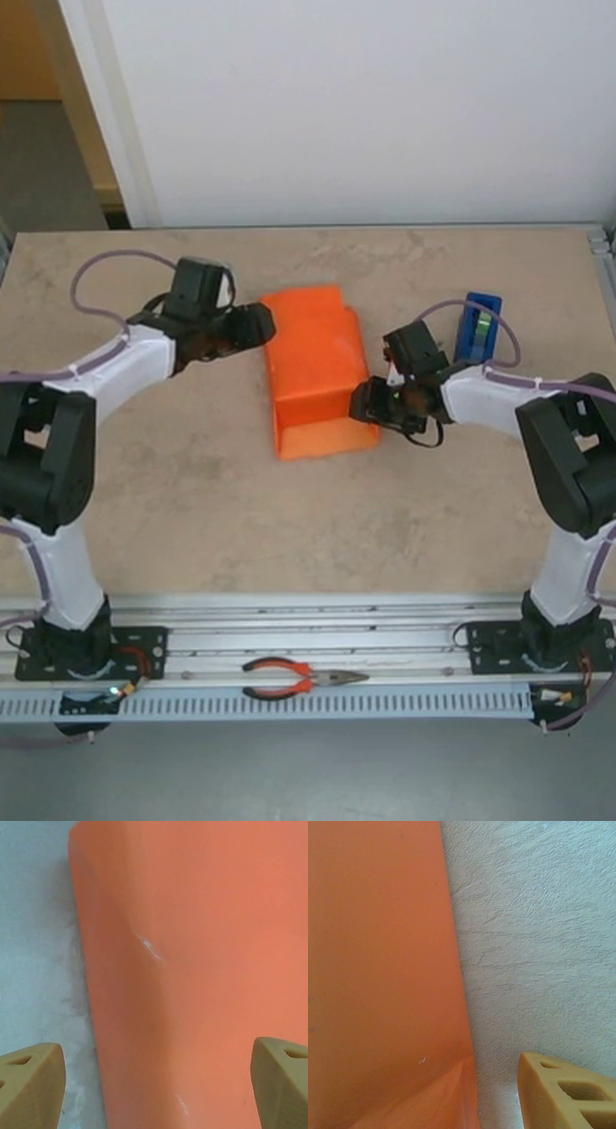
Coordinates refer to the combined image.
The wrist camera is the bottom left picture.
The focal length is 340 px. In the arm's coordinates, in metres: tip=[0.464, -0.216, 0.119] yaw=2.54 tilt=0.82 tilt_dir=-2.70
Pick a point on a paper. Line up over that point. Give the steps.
Paper: at (226, 950)
Spot straight below the gripper: (65, 1033)
Offset right in the image: about 0.048 m
Offset up in the image: about 0.036 m
Image right, in the arm's axes = (cos(yaw), sin(yaw)) = (cos(2.54), sin(2.54)) = (-0.824, 0.566)
Image up, in the arm's axes = (-sin(yaw), cos(yaw)) = (-0.566, -0.824)
Move = offset right * image right + offset up * image up = 0.048 * (-0.824, 0.566) + 0.036 * (-0.566, -0.824) = (-0.060, -0.002) m
Target = tip + move = (0.464, -0.216) + (-0.060, -0.002) = (0.404, -0.218) m
Length of the move = sqrt((-0.060)^2 + (-0.002)^2) = 0.060 m
Lined up already (within 0.02 m)? 0.060 >= 0.02, so no
